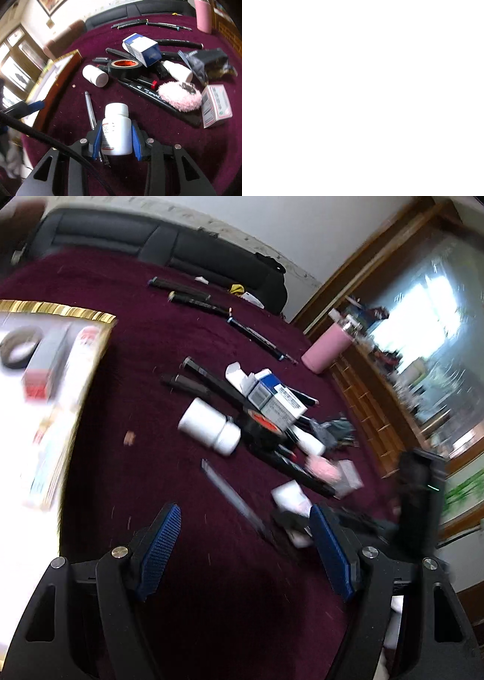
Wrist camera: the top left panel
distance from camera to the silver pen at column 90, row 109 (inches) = 6.2
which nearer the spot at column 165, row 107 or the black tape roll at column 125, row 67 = spot at column 165, row 107
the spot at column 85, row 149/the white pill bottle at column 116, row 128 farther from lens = white pill bottle at column 116, row 128
